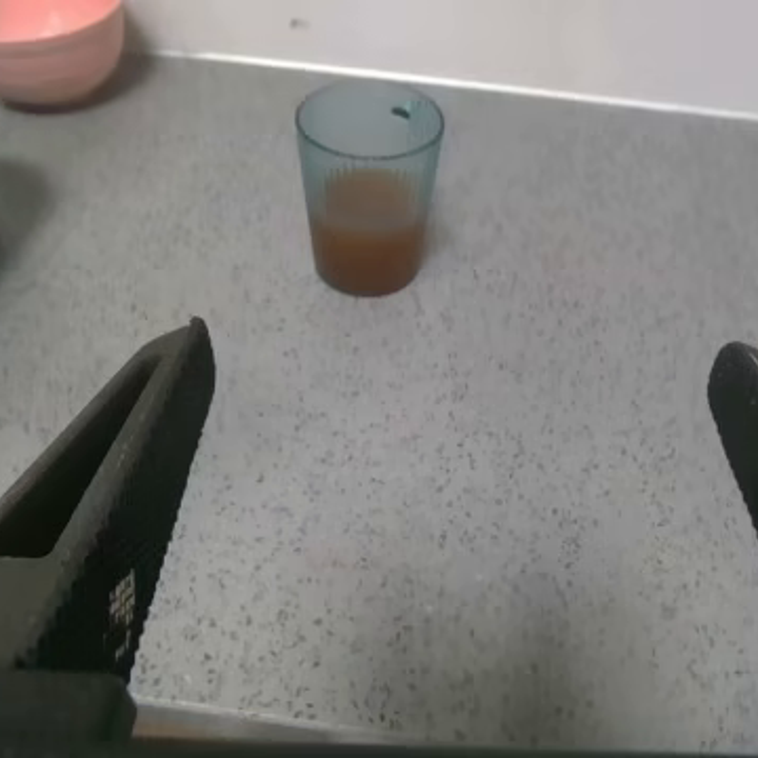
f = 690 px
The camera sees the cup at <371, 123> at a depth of 43.0 cm.
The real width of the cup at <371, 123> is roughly 7.5 cm.
